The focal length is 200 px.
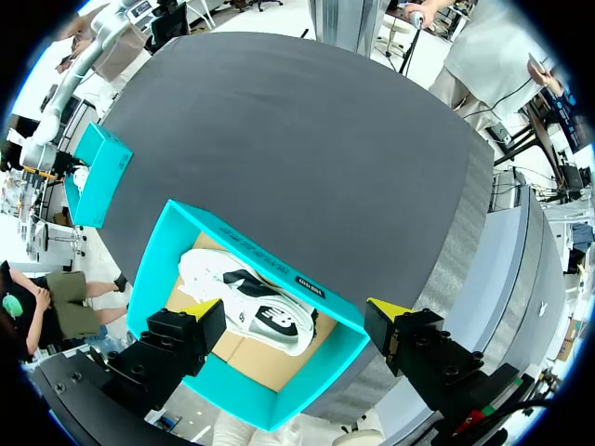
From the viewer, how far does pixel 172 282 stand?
0.384m

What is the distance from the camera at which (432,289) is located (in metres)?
0.355

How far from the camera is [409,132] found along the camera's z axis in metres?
0.391

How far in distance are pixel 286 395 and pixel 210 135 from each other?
636 mm

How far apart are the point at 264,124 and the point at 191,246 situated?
33.2 cm

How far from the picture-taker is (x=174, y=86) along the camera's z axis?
1.552ft

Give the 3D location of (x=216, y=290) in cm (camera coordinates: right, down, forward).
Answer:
(-13.1, 10.3, 29.2)

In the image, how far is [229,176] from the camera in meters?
0.413

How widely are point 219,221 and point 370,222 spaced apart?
0.998ft

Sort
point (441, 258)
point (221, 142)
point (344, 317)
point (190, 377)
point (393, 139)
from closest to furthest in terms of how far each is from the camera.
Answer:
1. point (344, 317)
2. point (190, 377)
3. point (441, 258)
4. point (393, 139)
5. point (221, 142)

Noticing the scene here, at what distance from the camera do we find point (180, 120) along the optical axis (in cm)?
44.7

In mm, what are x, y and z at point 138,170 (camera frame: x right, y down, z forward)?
(-487, -177, 445)

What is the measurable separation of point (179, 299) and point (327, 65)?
0.752 metres

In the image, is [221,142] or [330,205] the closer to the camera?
[330,205]

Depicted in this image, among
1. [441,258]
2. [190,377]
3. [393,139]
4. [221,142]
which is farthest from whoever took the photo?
[221,142]

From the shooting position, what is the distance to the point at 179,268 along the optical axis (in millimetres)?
339

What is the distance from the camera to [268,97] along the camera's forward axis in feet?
1.402

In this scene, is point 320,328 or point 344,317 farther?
point 320,328

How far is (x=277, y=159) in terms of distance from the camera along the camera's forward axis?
407 mm

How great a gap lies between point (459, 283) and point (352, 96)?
55.2 centimetres

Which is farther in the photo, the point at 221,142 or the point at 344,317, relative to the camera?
the point at 221,142

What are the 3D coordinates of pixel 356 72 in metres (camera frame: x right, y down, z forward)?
(0.176, -0.453, 0.419)

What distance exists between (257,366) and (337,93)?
695 mm
